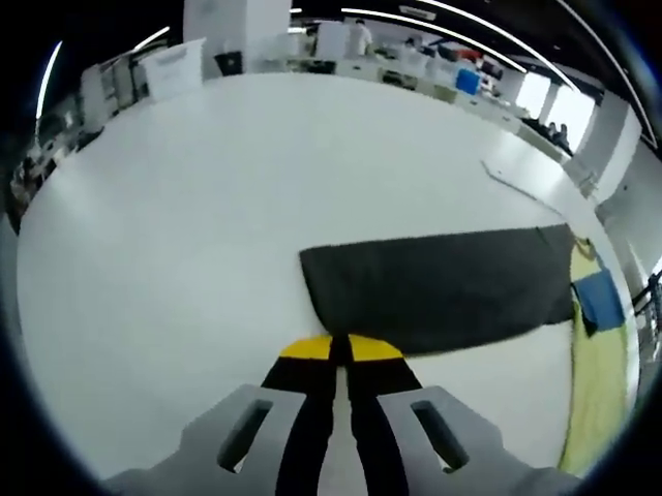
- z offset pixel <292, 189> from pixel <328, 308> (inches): 2.8
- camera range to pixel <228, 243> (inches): 6.3
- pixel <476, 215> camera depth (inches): 8.5
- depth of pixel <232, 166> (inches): 8.8
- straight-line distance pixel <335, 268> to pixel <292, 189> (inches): 3.8
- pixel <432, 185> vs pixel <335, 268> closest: pixel <335, 268>
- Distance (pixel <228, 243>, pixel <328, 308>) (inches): 3.7
